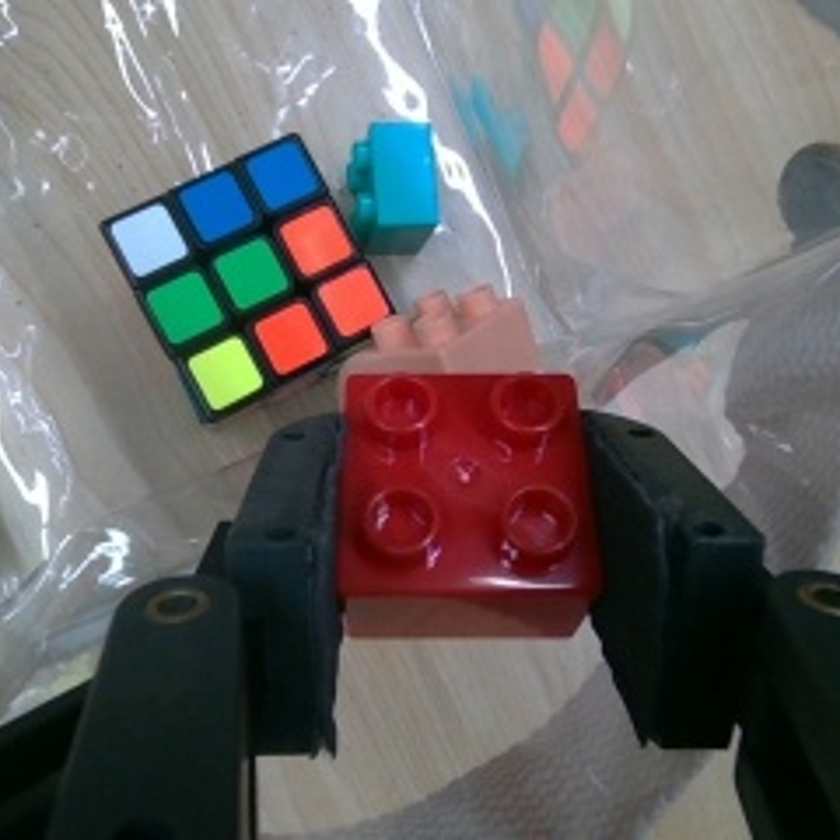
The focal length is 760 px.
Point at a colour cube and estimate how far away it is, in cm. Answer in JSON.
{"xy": [260, 295], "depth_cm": 19.0}
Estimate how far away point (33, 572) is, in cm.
23.1
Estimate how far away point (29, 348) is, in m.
0.234
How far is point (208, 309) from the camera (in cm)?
18.8
